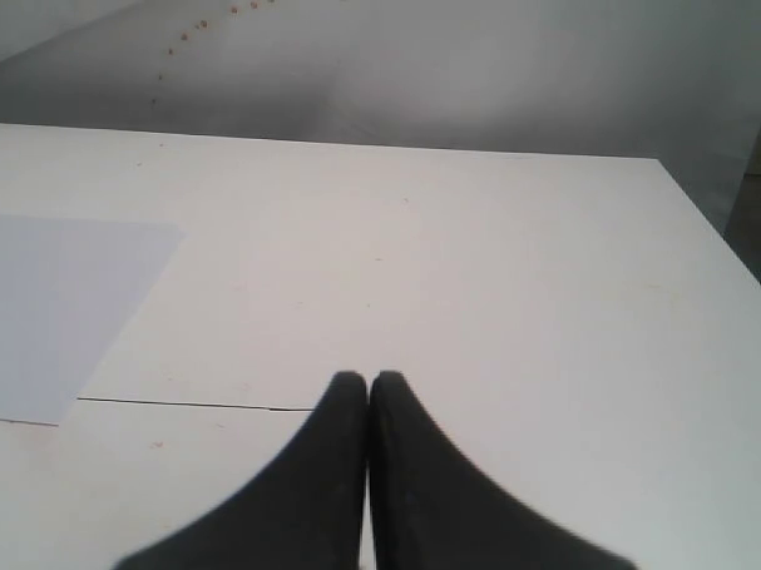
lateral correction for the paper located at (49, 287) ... left
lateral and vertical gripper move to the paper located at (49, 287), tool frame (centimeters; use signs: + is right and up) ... [-21.5, -8.7]
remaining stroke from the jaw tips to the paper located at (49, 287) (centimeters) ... 30.8
